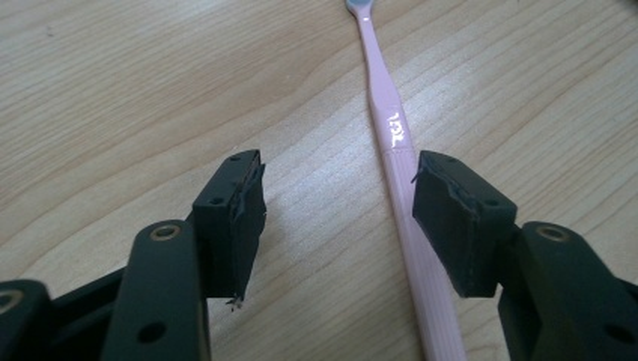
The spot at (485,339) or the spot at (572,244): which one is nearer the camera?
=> the spot at (572,244)
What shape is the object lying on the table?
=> Long and slender
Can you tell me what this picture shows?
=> A pale pink toothbrush lies on a light wood-grain surface, with the two dark jaws of a gripper in the foreground.
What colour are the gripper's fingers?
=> Black
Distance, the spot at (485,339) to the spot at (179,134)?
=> 141 mm
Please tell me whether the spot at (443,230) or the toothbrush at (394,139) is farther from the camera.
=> the toothbrush at (394,139)
